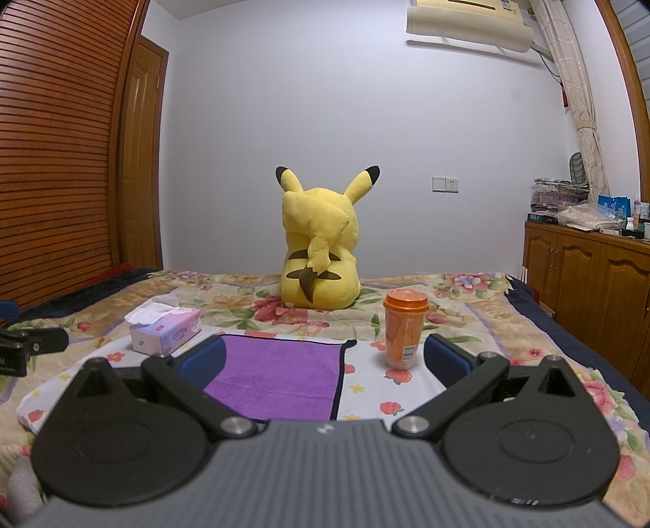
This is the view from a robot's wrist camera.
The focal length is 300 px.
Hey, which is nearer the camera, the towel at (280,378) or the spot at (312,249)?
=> the towel at (280,378)
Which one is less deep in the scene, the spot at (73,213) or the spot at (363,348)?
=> the spot at (363,348)
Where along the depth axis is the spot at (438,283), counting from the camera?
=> 106.6 cm
